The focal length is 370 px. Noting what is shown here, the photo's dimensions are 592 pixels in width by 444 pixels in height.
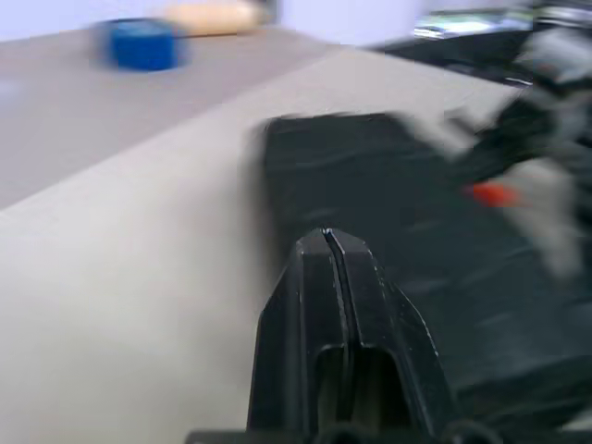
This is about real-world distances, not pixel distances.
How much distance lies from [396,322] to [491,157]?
0.818 feet

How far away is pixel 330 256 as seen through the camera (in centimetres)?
7.4

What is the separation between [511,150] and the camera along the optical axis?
26.9 centimetres

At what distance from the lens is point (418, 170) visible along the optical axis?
0.759 feet

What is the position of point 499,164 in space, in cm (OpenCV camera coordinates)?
(15.0, -4.2, 26.8)

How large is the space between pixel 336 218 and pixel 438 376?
137mm

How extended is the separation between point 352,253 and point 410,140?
8.26 inches

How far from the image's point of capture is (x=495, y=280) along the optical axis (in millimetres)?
164

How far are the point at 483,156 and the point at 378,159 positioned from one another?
0.088 metres

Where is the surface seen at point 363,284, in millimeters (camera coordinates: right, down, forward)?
(12, 12, 68)

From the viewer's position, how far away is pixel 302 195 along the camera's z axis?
0.207 meters

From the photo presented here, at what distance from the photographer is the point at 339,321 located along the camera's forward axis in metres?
0.062

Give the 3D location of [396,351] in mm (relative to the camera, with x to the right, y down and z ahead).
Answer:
(16, 21, 58)

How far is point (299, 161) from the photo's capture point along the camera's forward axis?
0.236 m

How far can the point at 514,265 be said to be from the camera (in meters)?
0.170

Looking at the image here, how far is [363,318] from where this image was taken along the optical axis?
0.204 feet
